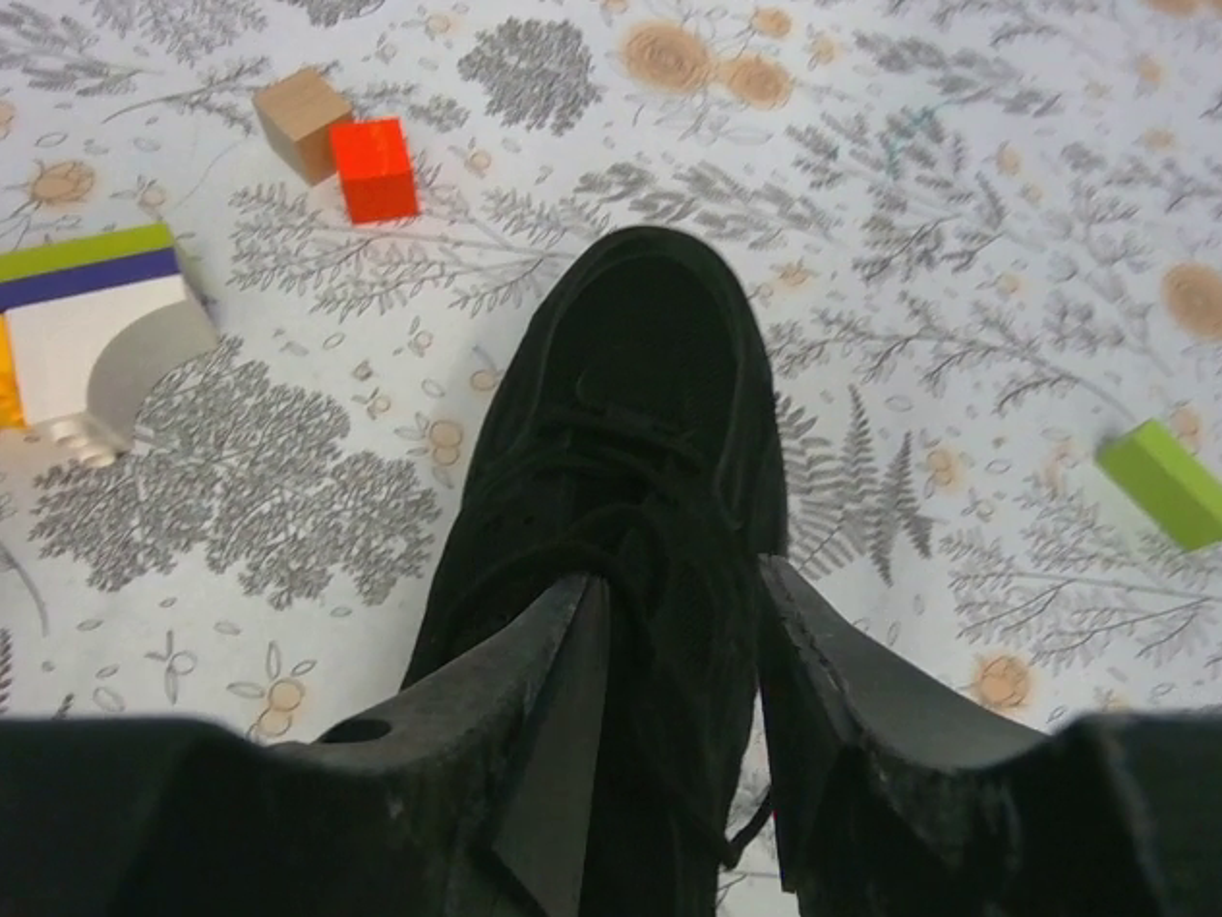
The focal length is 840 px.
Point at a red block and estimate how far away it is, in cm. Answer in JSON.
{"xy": [366, 144], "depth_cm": 29.2}
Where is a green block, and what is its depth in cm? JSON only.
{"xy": [1145, 463], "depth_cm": 31.5}
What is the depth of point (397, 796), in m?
0.05
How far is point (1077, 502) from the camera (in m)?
0.33
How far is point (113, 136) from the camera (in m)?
0.30
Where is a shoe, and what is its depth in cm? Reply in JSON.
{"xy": [627, 465], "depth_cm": 21.0}
